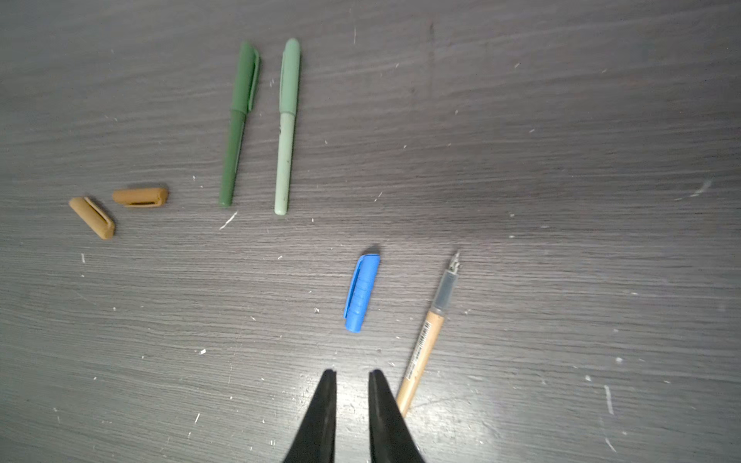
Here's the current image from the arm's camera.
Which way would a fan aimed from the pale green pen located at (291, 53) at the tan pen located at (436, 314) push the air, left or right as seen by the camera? right
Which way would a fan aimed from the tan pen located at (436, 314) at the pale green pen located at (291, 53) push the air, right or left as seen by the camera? left
